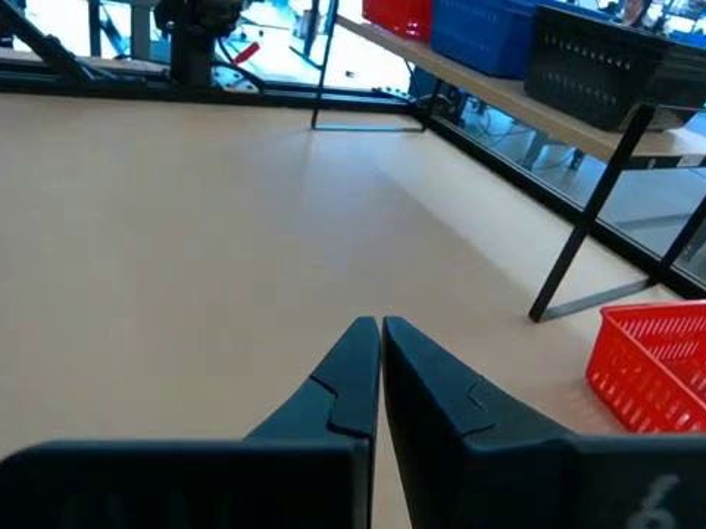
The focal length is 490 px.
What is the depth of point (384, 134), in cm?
70.1
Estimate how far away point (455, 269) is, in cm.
42.8
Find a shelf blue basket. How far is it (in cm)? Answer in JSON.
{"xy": [483, 28], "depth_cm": 42.0}
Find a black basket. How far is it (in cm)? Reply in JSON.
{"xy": [606, 66], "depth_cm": 33.7}
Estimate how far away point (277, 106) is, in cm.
69.0
